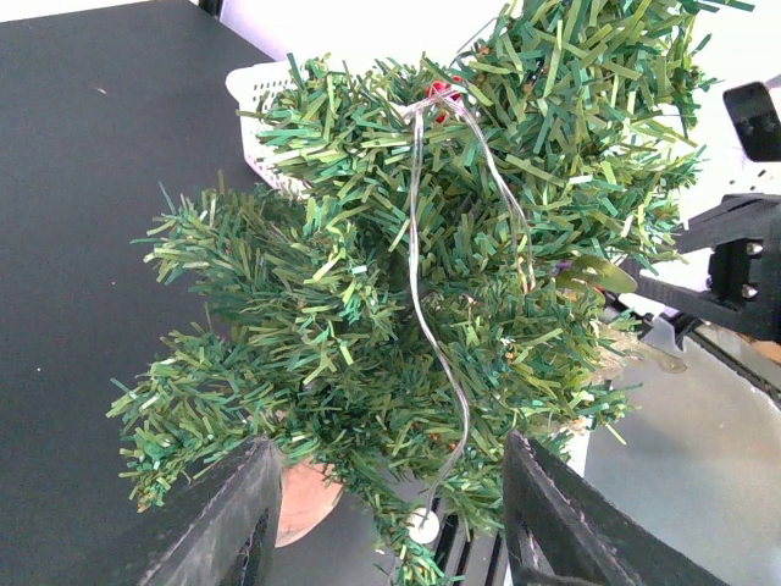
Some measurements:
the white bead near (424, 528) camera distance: 22.3 cm.
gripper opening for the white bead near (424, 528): 1.6 cm.
